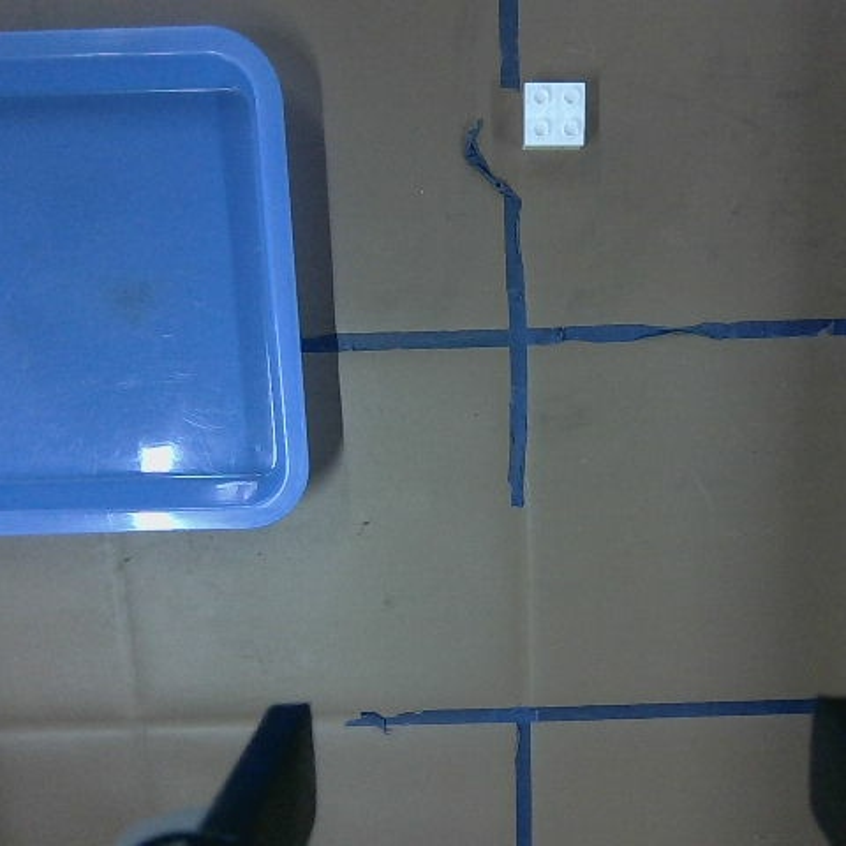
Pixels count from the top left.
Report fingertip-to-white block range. about 34.9 centimeters
